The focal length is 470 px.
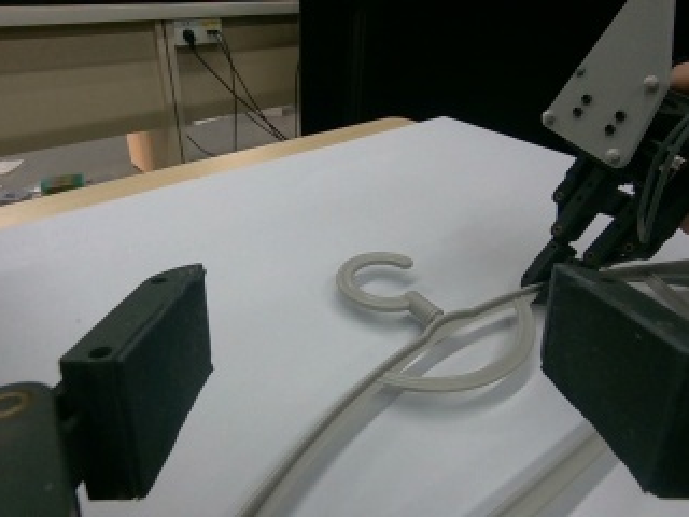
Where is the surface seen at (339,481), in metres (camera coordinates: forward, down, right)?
(0.211, 0.101, -0.003)

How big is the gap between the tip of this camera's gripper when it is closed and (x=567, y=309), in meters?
0.041

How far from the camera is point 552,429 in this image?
239mm

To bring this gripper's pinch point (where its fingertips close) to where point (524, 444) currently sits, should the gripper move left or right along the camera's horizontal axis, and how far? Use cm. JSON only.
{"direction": "right", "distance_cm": 8.0}

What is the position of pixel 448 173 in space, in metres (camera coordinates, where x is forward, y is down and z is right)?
(0.529, -0.096, 0.118)

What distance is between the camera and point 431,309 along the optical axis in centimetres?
29.9

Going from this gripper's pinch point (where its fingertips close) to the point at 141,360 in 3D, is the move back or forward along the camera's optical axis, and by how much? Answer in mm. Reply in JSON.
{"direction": "back", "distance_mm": 44}

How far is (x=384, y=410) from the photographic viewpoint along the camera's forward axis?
0.804 feet

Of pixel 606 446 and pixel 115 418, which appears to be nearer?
pixel 115 418

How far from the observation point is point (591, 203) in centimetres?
29.1

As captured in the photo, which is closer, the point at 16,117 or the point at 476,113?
the point at 476,113

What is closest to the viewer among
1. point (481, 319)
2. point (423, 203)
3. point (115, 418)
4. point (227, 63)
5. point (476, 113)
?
point (115, 418)

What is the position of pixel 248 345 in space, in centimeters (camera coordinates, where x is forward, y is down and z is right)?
(28.2, 5.3, -5.8)

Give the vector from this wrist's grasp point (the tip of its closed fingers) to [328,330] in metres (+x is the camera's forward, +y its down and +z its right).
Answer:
(0.184, 0.038, -0.019)

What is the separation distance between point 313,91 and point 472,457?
1.496 meters

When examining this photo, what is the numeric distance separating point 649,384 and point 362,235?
33.0 cm

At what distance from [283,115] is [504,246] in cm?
182.9

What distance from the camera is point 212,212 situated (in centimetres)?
42.7

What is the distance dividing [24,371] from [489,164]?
1.614 feet

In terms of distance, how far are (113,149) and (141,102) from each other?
86.1cm

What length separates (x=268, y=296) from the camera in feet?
1.066

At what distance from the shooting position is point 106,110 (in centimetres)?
156.4

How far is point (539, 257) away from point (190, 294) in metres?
0.279

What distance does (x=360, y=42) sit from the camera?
146.6 cm

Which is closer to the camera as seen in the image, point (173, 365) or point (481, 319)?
point (173, 365)

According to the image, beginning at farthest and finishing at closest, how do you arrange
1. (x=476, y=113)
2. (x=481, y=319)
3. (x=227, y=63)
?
(x=227, y=63) > (x=476, y=113) > (x=481, y=319)

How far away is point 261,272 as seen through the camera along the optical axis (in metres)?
0.348
